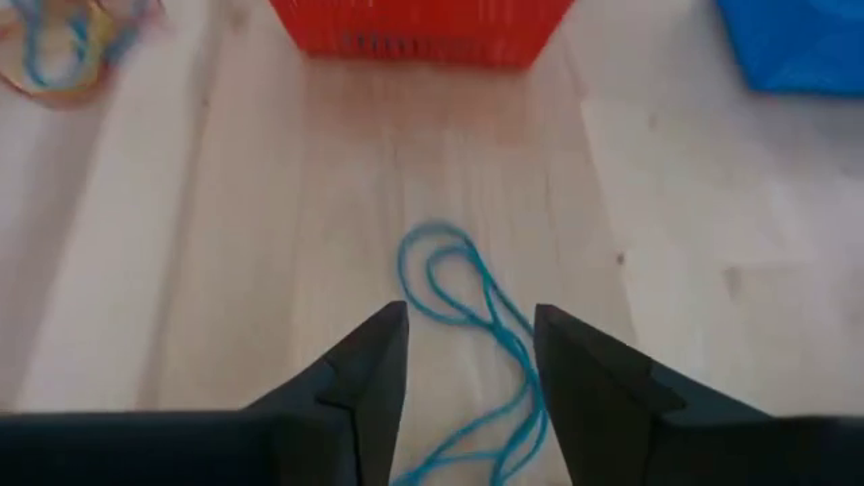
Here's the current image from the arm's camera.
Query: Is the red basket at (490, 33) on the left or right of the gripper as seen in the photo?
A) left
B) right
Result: B
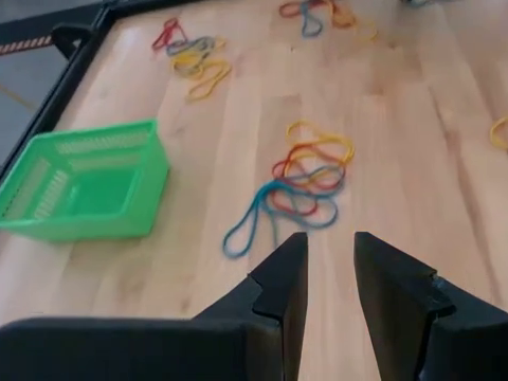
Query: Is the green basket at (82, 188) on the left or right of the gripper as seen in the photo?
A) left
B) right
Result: A
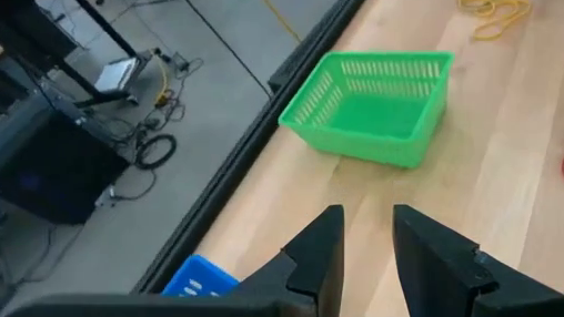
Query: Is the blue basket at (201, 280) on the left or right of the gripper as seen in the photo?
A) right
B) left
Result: B
